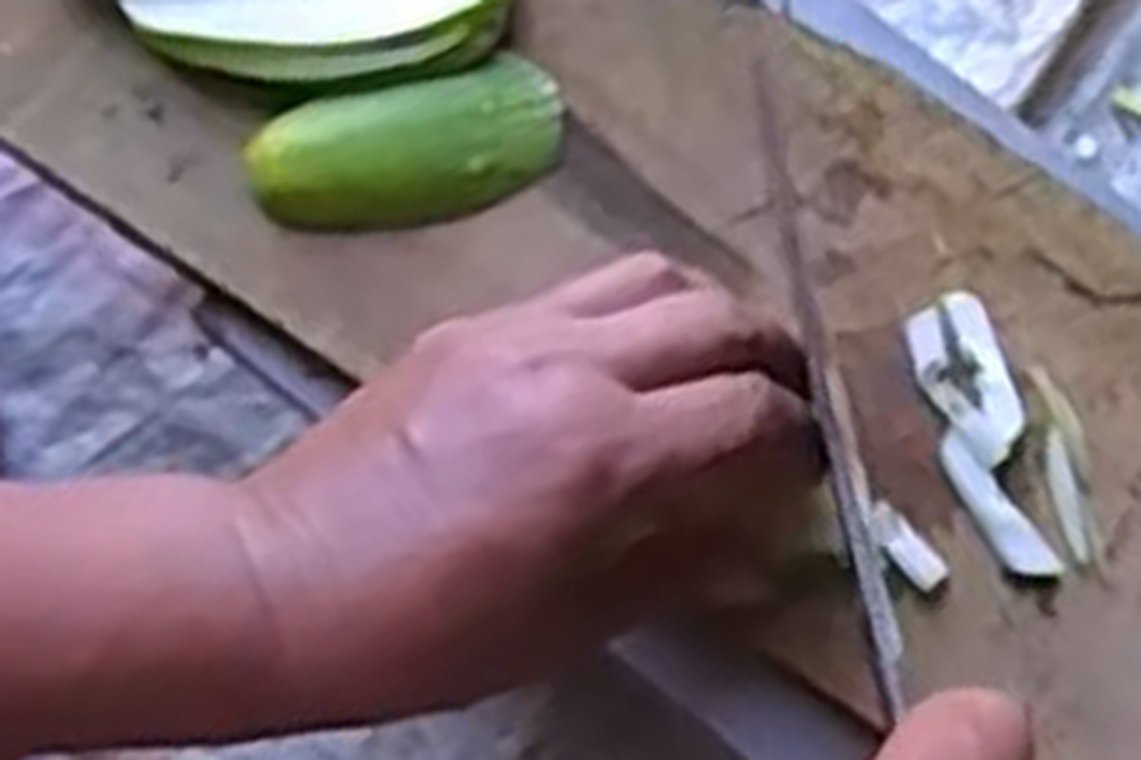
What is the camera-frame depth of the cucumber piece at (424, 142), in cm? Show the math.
Edges: (249, 191), (566, 115)
Actual size across the line of sight ≈ 8.3 cm
Size in pixels = √((566 - 249)² + (191 - 115)²) = 326 px
Focal length ≈ 2180 px
Distance from the camera = focal length × actual size / size in pixels = 2180 × 8.3 / 326 = 55.5 cm
